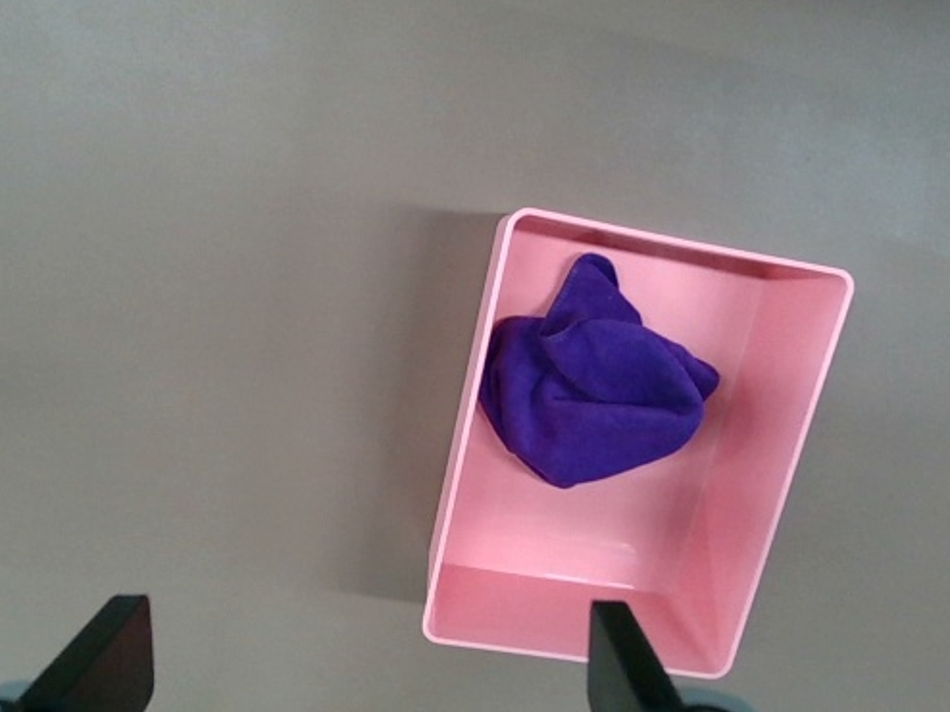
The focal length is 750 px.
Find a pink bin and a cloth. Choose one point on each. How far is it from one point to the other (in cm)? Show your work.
Pink bin: pixel (668, 535), depth ≈ 64.4 cm
Cloth: pixel (587, 395), depth ≈ 57.4 cm
Difference across the image ≈ 15.3 cm
Depth difference = 64.4 - 57.4 = 7.0 cm
Total distance = sqrt(difference across the image^2 + depth difference^2) = sqrt(15.3^2 + 7.0^2) = 16.8 cm
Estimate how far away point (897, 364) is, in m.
0.62
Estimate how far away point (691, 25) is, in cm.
55.0
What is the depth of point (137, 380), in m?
0.59
